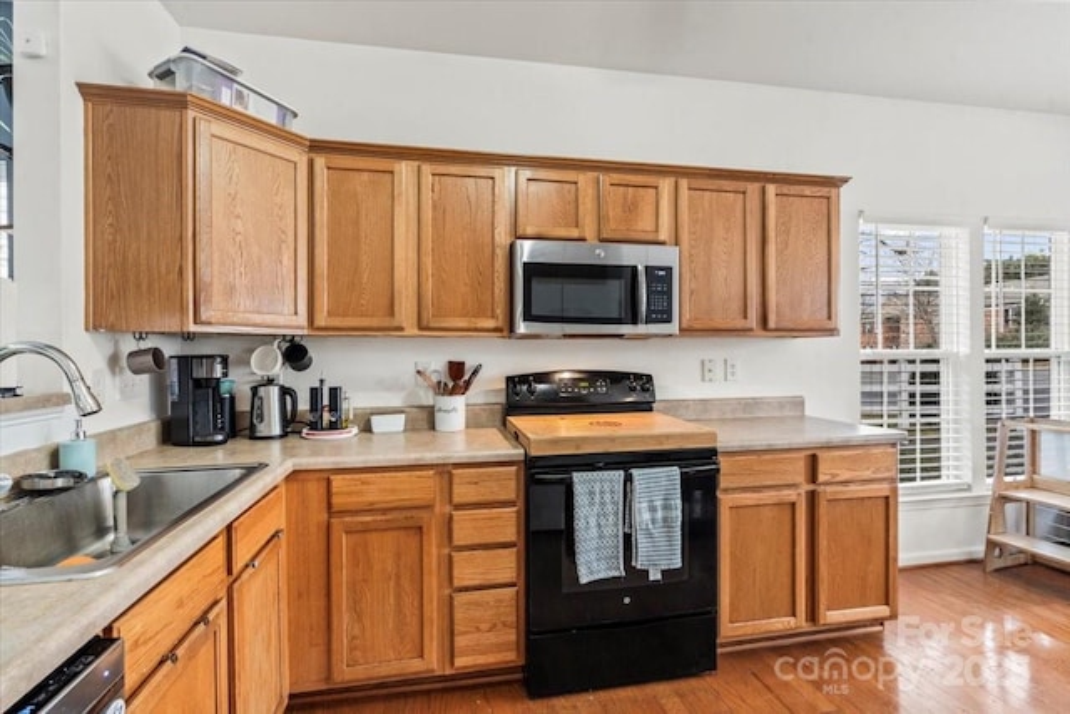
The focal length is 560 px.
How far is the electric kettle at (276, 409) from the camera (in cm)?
225.4
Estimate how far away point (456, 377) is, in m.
2.55
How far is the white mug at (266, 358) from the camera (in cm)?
234.1
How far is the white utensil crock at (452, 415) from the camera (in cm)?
249.6
